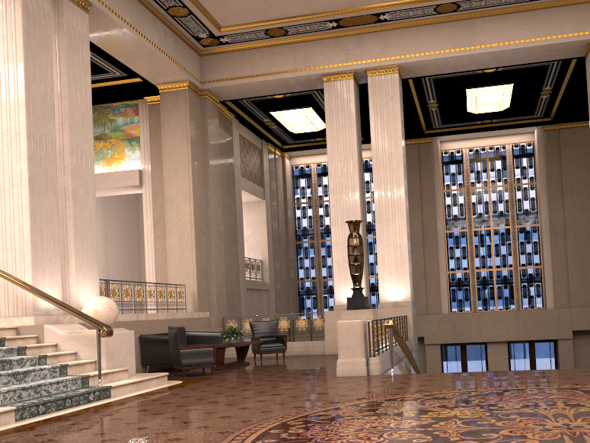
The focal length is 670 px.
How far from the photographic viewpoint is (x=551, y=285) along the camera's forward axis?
20.2 metres

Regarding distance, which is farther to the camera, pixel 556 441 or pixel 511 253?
pixel 511 253

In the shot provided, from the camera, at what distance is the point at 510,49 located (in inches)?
574

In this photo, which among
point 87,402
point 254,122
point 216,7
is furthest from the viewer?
point 254,122

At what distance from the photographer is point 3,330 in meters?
9.38

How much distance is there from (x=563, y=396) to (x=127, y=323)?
7.98 meters

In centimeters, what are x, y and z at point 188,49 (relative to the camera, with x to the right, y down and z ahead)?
(-239, -386, 1580)

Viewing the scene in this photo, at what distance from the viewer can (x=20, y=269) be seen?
9.77 m

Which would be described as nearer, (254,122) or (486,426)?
(486,426)

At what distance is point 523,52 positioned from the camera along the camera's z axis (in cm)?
1474

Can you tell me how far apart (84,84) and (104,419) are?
22.2 ft

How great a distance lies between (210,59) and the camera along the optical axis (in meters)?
16.3

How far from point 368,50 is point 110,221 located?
1150 centimetres

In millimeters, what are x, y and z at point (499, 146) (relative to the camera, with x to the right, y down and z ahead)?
(6590, -2413, 21690)

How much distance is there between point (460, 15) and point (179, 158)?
696 cm

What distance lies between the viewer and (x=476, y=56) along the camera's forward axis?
14.9 m

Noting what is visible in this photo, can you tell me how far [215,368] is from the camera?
12.0m

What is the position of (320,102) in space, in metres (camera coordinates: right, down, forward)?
(0.70, -3.13, 18.20)

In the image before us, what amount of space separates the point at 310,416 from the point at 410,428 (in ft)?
3.93

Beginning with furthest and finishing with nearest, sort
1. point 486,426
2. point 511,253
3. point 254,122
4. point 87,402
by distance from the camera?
point 511,253 > point 254,122 > point 87,402 > point 486,426

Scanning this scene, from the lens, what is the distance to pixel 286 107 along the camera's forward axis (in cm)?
1855

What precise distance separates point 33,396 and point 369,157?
16726 millimetres

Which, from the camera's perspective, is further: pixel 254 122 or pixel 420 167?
pixel 420 167
